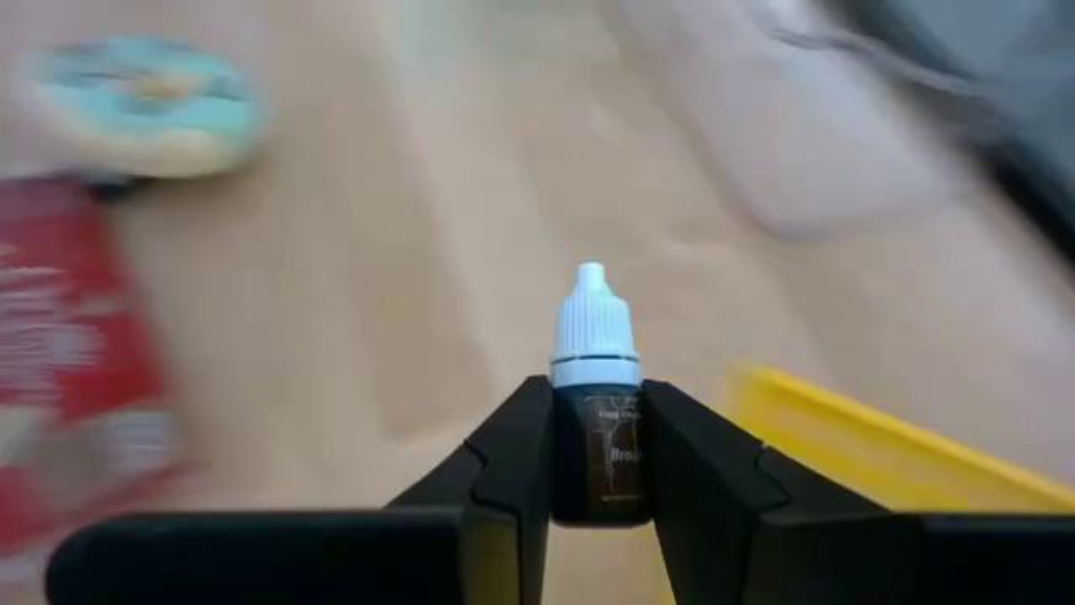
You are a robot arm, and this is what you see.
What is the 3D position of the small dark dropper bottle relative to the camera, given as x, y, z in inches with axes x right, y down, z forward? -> [0.4, 1.2, 3.5]
